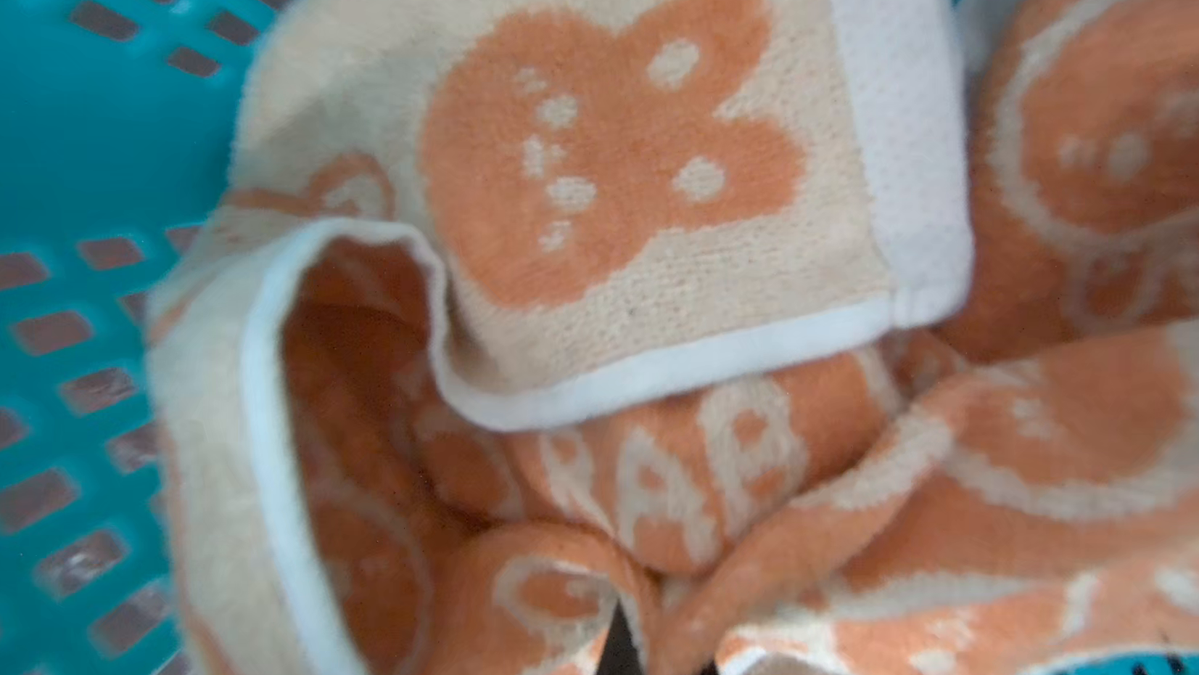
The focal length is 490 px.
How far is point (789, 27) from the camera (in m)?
0.076
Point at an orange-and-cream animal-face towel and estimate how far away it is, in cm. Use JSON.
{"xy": [635, 91], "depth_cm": 8.2}
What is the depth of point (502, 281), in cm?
8.4
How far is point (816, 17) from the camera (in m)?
0.075
